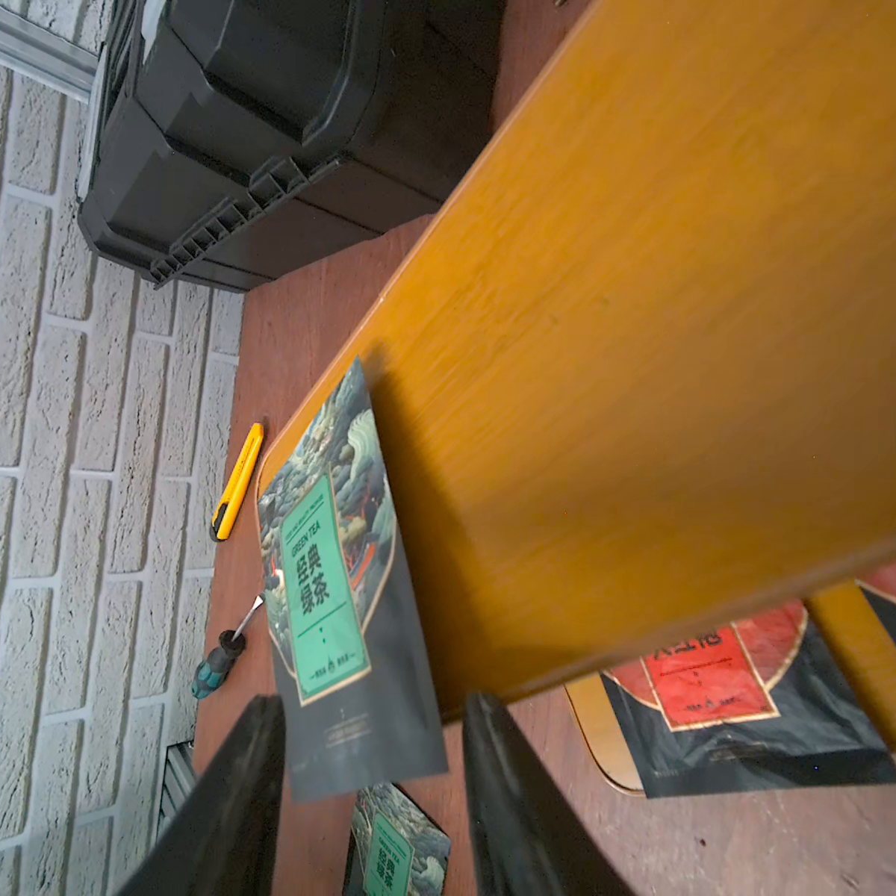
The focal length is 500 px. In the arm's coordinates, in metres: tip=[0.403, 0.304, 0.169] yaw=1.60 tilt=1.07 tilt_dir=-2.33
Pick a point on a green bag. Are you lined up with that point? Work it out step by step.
Green bag: at (327, 589)
Going straight down, the gripper lands at: (403, 720)
Error right in the image ≈ -0.030 m
Error up in the image ≈ 0.021 m
Image right, in the arm's axes = (cos(yaw), sin(yaw)) = (cos(1.60), sin(1.60)) = (-0.029, 1.000)
Image up, in the arm's axes = (-sin(yaw), cos(yaw)) = (-1.000, -0.029)
Move = error right × image right + error up × image up = -0.030 × (-0.029, 1.000) + 0.021 × (-1.000, -0.029) = (-0.020, -0.031) m
Goal = tip + move = (0.403, 0.304) + (-0.020, -0.031) = (0.383, 0.273) m
Distance to move = √((-0.020)² + (-0.031)²) = 0.037 m
Lined up (within 0.02 m)? 0.037 ≥ 0.02, so no
